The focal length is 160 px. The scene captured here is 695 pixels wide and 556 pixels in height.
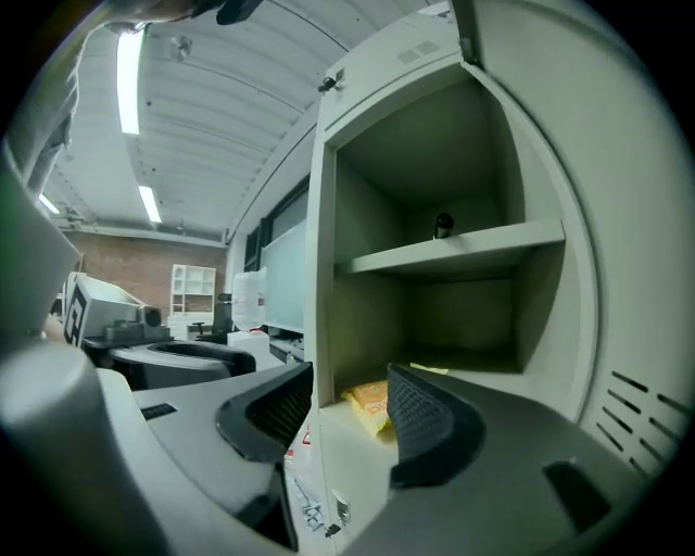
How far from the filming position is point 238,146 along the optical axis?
1413mm

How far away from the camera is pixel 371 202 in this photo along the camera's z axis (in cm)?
37.5

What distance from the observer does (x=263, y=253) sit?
2535 mm

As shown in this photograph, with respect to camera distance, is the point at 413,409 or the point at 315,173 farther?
the point at 315,173

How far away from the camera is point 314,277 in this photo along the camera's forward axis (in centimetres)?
20.8

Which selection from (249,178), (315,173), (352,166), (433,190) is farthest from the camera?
(249,178)

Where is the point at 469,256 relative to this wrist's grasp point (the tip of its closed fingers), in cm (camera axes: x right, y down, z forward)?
(13.7, -7.7, 4.4)

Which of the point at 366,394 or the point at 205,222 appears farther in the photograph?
the point at 205,222

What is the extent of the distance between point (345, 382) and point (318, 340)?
12.1 cm

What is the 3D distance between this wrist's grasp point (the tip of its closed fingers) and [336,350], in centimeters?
16.0

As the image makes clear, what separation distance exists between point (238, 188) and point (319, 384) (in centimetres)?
300.7

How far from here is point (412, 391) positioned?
0.072 meters

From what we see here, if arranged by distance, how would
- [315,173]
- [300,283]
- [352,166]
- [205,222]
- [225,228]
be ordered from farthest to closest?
[225,228] > [205,222] > [300,283] > [352,166] > [315,173]

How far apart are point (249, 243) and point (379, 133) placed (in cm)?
360.4

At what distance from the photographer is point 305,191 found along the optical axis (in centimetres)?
192.4

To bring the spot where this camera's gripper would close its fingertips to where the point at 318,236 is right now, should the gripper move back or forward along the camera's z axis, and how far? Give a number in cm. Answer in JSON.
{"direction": "forward", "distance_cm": 10.8}

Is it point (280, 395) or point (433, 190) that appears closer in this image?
point (280, 395)

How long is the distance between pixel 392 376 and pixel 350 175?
0.365 m

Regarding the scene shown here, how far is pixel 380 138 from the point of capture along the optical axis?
241 mm

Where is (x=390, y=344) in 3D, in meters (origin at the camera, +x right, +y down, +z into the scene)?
(0.108, 0.163, 0.385)

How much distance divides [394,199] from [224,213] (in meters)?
3.528

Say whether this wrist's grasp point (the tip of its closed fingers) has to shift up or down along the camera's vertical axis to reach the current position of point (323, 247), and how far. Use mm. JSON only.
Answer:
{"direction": "up", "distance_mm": 96}

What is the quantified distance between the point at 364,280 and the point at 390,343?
7.25 inches

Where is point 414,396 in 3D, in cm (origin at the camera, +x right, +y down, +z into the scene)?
(3.4, 6.0, 6.9)

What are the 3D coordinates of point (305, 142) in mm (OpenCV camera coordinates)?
(-414, -1365, 1337)

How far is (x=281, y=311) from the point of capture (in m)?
1.898

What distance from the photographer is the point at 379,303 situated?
361mm
